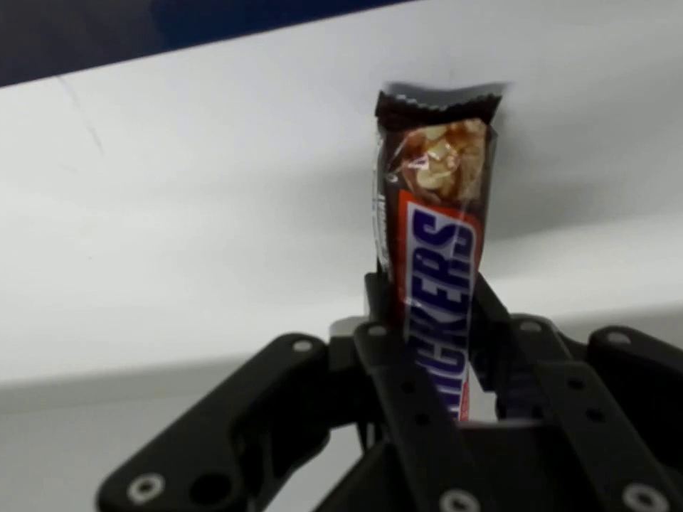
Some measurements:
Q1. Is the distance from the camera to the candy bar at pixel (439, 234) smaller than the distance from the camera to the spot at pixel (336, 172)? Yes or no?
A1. yes

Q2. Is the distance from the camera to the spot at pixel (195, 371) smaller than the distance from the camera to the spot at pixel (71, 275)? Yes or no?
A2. no

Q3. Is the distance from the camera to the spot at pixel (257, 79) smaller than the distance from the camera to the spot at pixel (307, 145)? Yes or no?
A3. yes

